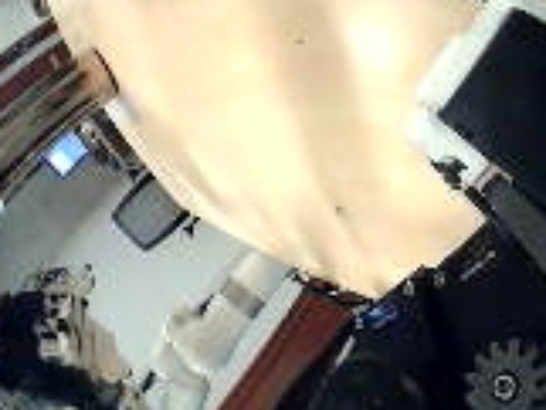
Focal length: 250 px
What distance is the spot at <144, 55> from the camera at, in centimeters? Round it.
23
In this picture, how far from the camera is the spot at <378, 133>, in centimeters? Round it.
12
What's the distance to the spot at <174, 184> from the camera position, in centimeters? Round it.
61
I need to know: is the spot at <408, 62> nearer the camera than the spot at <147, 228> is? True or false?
true
